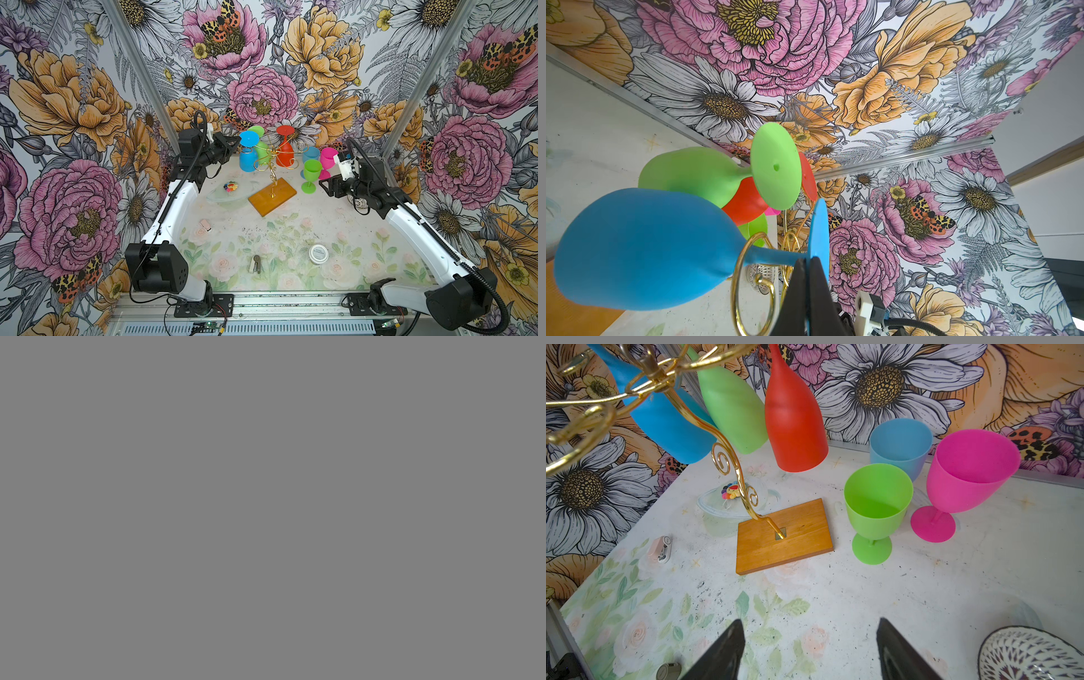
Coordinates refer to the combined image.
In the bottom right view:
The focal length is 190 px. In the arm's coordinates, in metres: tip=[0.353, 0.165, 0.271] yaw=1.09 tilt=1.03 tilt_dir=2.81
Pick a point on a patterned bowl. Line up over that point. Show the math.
Patterned bowl: at (1029, 655)
Spot straight below the gripper: (847, 639)
Error right in the picture ≈ 0.227 m
Error up in the picture ≈ -0.019 m
Picture right, in the arm's axes = (cos(yaw), sin(yaw)) = (cos(1.09), sin(1.09)) = (0.462, 0.887)
Picture up, in the arm's axes = (-sin(yaw), cos(yaw)) = (-0.887, 0.462)
Move = error right * picture right + error up * picture up = 0.227 * (0.462, 0.887) + (-0.019) * (-0.887, 0.462) = (0.122, 0.193) m
New position = tip + move = (0.353, 0.165) + (0.122, 0.193) = (0.475, 0.358) m
Distance to move = sqrt(0.122^2 + 0.193^2) = 0.228 m
Lined up before the move (within 0.02 m)? 0.228 >= 0.02, so no
